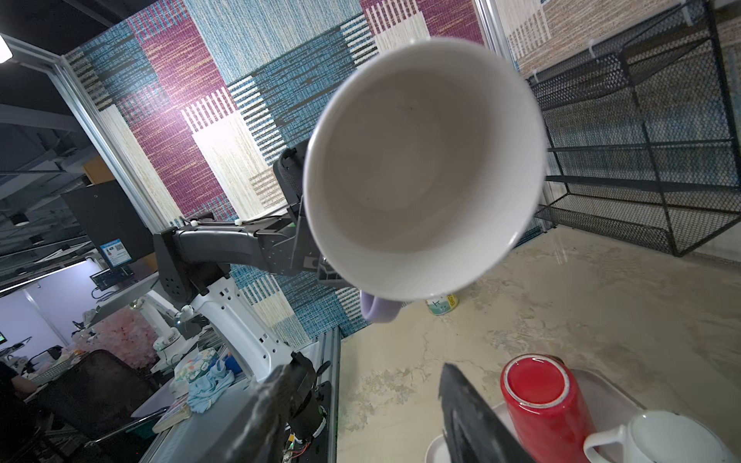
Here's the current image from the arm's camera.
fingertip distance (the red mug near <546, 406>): 30.9 centimetres
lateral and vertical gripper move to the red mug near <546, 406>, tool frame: right 20.0 centimetres, down 20.6 centimetres
